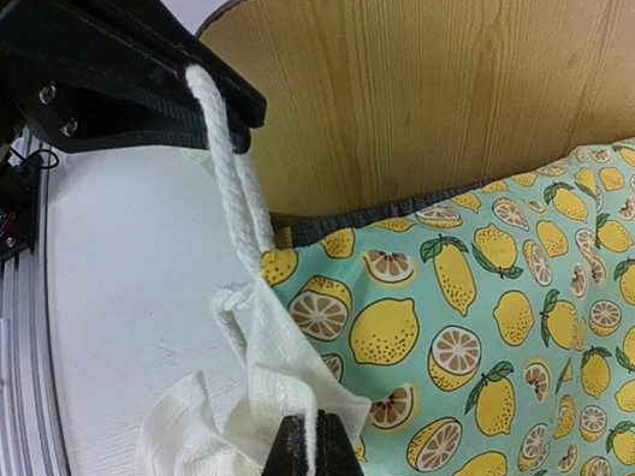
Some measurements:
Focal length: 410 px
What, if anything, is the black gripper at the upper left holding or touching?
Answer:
The gripper is touching a white, rope-like cord that hangs over its tip.
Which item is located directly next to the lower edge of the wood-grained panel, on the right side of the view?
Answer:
A light green fabric printed with lemons lies next to the lower edge of the panel.
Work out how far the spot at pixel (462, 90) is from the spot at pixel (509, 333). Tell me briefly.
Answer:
Close to 6.4 inches.
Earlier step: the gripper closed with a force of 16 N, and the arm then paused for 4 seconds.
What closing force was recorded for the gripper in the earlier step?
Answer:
16 N
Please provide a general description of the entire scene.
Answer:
A black gripper reaches in from the upper left with a white cord at its tip, and the cord leads down to a piece of white fabric. Light green fabric with a lemon print fills the right side, below a panel with a wood-grain appearance. A plain white surface is visible on the left, and dark pointed tips appear at the bottom edge.
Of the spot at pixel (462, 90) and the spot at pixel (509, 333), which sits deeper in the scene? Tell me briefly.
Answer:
The spot at pixel (462, 90), I'd say.
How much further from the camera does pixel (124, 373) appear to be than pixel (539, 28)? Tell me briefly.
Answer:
6.1 inches behind.
